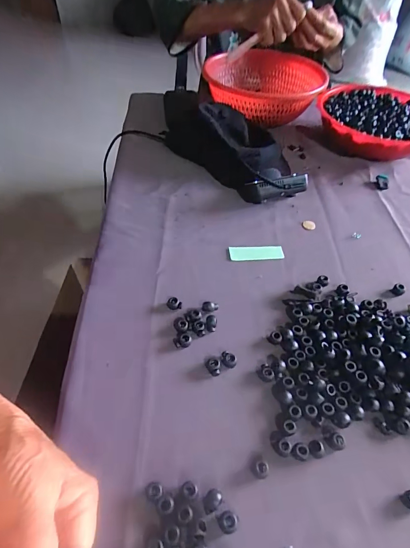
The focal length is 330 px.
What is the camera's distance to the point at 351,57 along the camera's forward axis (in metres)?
1.76

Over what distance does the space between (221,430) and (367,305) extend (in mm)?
238

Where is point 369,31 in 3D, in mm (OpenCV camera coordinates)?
(861, -1263, 1719)

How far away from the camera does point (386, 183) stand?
0.59 meters

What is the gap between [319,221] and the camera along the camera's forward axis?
1.743 feet

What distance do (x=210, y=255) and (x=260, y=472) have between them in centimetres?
26.8

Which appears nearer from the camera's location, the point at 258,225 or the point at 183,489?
the point at 183,489

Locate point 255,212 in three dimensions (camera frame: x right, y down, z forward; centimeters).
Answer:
(8.3, -10.0, 53.4)

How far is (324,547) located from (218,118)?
0.62 m

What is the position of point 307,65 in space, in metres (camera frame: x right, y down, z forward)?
(0.238, -0.484, 0.766)

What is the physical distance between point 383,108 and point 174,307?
22.62 inches

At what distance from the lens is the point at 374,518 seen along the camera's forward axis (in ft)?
0.93

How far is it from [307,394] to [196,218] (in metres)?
0.30

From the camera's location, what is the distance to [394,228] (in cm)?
53.1

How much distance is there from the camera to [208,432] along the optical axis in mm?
327

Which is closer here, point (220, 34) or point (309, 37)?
point (309, 37)

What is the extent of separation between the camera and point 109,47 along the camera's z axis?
1.32 metres

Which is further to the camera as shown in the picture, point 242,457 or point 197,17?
point 197,17

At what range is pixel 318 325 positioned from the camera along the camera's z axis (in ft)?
1.28

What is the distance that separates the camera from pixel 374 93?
2.222 ft

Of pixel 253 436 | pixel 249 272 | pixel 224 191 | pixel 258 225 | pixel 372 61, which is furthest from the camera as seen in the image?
pixel 372 61

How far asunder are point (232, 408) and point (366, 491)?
0.14m

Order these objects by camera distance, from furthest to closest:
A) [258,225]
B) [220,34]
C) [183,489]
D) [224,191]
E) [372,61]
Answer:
[372,61] → [220,34] → [224,191] → [258,225] → [183,489]
